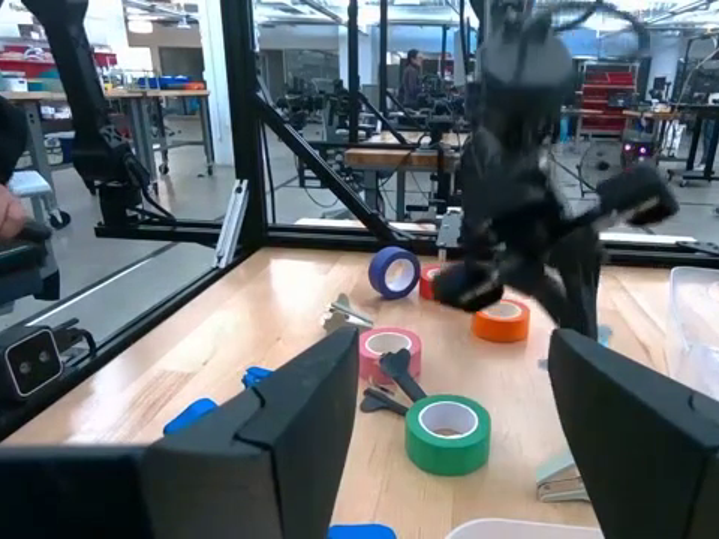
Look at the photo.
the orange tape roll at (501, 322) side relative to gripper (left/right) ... right
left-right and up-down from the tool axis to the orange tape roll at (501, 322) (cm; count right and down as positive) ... [7.6, 16.9]
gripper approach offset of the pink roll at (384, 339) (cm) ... 31.3
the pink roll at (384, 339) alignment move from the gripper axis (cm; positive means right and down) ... [-4.1, 16.7]
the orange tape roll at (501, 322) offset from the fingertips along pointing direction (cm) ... 35.1
